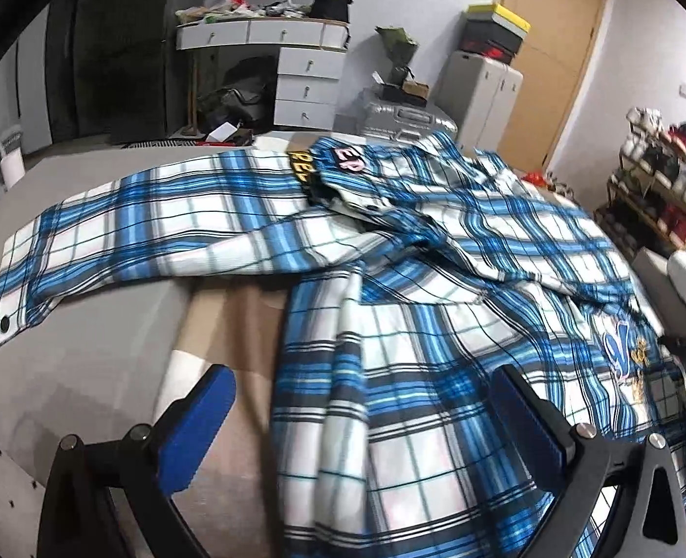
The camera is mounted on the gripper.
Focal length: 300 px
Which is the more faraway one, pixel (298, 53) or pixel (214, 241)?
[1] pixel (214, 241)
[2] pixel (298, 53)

[2] pixel (298, 53)

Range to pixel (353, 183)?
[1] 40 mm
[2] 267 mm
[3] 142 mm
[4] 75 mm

[2] 267 mm

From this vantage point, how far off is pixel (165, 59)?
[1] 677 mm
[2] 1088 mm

[2] 1088 mm

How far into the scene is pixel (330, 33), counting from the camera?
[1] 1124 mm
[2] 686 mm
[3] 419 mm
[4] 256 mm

[1] 1124 mm

